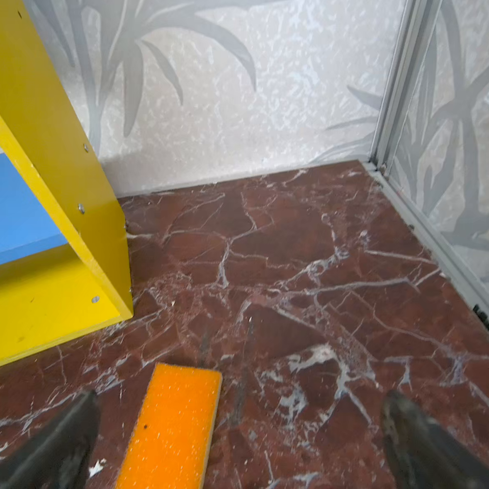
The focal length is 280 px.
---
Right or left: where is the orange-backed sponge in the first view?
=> left
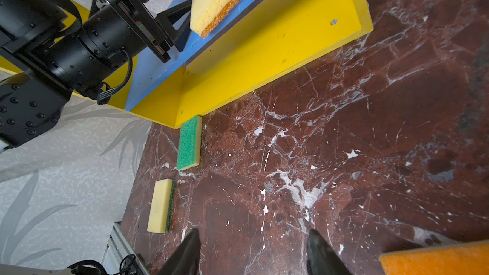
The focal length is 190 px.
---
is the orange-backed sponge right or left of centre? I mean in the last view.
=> right
